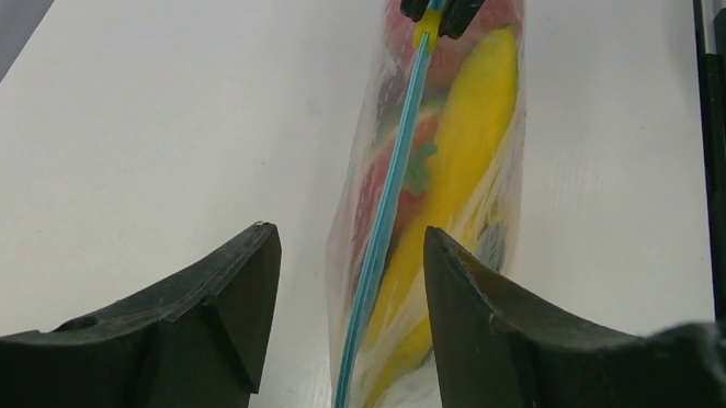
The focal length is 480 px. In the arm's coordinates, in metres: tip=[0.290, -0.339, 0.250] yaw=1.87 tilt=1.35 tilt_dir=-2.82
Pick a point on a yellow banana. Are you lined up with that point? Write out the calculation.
Yellow banana: at (481, 95)
Going straight down, the gripper lands at: (389, 341)
Gap right in the picture: about 0.048 m
Gap up in the picture: about 0.062 m
Picture right, in the arm's axes = (cos(yaw), sin(yaw)) = (cos(1.87), sin(1.87)) = (-0.295, 0.956)
Picture up, in the arm's axes = (-sin(yaw), cos(yaw)) = (-0.956, -0.295)
Move = gap right * picture right + gap up * picture up = 0.048 * (-0.295, 0.956) + 0.062 * (-0.956, -0.295) = (-0.073, 0.028) m
New position = tip + move = (0.290, -0.339) + (-0.073, 0.028) = (0.217, -0.311) m
Distance to move = sqrt((-0.073)^2 + 0.028^2) = 0.078 m
Lined up (within 0.02 m)? 0.078 >= 0.02, so no
